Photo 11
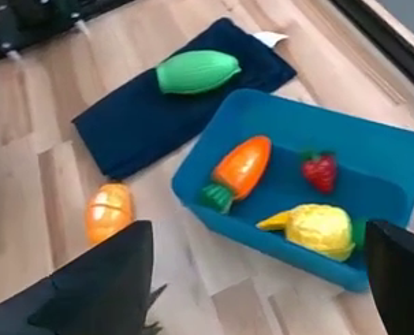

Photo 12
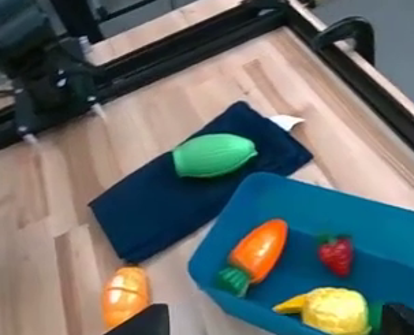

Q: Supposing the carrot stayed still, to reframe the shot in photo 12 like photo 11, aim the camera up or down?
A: down
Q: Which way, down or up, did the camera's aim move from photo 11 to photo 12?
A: up
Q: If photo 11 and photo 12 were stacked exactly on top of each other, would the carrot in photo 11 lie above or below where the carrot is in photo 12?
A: above
